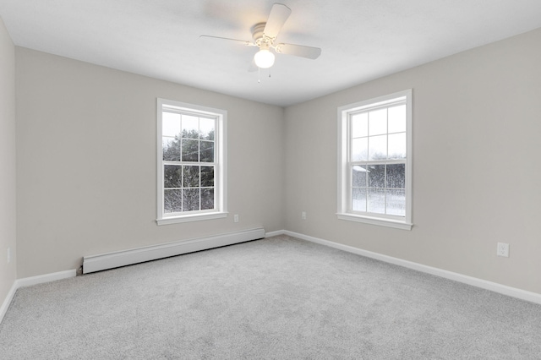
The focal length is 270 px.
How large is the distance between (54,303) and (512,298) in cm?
415

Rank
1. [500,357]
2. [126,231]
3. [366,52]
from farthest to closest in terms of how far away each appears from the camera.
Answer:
[126,231] > [366,52] > [500,357]

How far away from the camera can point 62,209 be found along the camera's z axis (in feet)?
9.89

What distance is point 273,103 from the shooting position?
4.88 metres

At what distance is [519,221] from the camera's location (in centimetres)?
253

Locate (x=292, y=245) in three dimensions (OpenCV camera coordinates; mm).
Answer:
(360, 1053, 4352)

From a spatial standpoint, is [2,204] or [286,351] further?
[2,204]

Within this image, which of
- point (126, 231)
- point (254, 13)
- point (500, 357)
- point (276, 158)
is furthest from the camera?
point (276, 158)

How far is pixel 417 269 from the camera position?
3.24m

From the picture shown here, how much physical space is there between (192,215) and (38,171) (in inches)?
73.3

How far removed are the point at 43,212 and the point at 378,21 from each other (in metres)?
3.80

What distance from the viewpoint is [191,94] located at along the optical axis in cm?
399

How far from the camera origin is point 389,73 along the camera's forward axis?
3467mm

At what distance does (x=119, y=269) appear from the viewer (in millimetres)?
3264

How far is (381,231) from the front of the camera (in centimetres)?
362

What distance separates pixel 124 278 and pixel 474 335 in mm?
3232

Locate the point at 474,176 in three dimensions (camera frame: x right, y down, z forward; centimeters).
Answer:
(210, -4, 279)

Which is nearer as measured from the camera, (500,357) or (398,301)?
(500,357)

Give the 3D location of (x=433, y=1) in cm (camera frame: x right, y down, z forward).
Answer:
(123, -135, 204)

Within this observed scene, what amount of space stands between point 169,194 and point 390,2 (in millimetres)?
3382

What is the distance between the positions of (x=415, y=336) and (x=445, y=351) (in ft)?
0.63

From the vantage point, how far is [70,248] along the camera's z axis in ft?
10.1

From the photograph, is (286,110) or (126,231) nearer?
(126,231)
